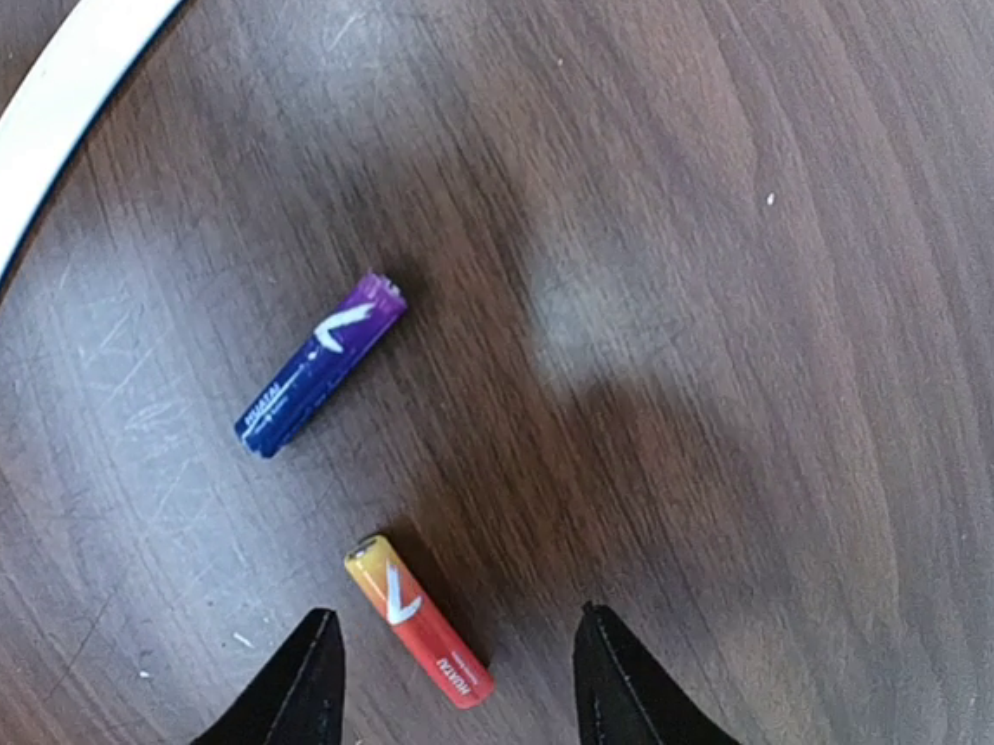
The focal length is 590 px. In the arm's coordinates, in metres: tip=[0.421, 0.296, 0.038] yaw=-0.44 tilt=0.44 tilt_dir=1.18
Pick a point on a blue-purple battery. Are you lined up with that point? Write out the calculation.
Blue-purple battery: at (322, 364)
Where the gripper would land: (462, 583)
Gap right in the picture ≈ -0.025 m
Gap up in the picture ≈ 0.048 m
Picture right, in the arm's axes = (cos(yaw), sin(yaw)) = (cos(-0.44), sin(-0.44)) = (0.905, -0.426)
Picture up, in the arm's axes = (-sin(yaw), cos(yaw)) = (0.426, 0.905)
Move = gap right * picture right + gap up * picture up = -0.025 * (0.905, -0.426) + 0.048 * (0.426, 0.905) = (-0.002, 0.054) m
Goal = tip + move = (0.421, 0.296) + (-0.002, 0.054) = (0.419, 0.350) m
Distance to move = sqrt((-0.002)^2 + 0.054^2) = 0.054 m
Lined up (within 0.02 m)? 0.054 >= 0.02, so no
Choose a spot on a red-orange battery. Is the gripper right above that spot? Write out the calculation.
Red-orange battery: at (419, 621)
Where the gripper would land: (462, 583)
Gap right in the picture ≈ -0.009 m
Gap up in the picture ≈ -0.006 m
Picture right, in the arm's axes = (cos(yaw), sin(yaw)) = (cos(-0.44), sin(-0.44)) = (0.905, -0.426)
Picture up, in the arm's axes = (-sin(yaw), cos(yaw)) = (0.426, 0.905)
Move = gap right * picture right + gap up * picture up = -0.009 * (0.905, -0.426) + (-0.006) * (0.426, 0.905) = (-0.011, -0.002) m
Goal = tip + move = (0.421, 0.296) + (-0.011, -0.002) = (0.410, 0.294) m
Distance to move = sqrt((-0.011)^2 + (-0.002)^2) = 0.011 m
Lined up (within 0.02 m)? 0.011 < 0.02, so yes
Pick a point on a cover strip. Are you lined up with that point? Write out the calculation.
Cover strip: at (44, 139)
Where the gripper would land: (462, 583)
Gap right in the picture ≈ -0.102 m
Gap up in the picture ≈ 0.104 m
Picture right, in the arm's axes = (cos(yaw), sin(yaw)) = (cos(-0.44), sin(-0.44)) = (0.905, -0.426)
Picture up, in the arm's axes = (-sin(yaw), cos(yaw)) = (0.426, 0.905)
Move = gap right * picture right + gap up * picture up = -0.102 * (0.905, -0.426) + 0.104 * (0.426, 0.905) = (-0.048, 0.138) m
Goal = tip + move = (0.421, 0.296) + (-0.048, 0.138) = (0.373, 0.434) m
Distance to move = sqrt((-0.048)^2 + 0.138^2) = 0.146 m
Lined up (within 0.02 m)? 0.146 >= 0.02, so no
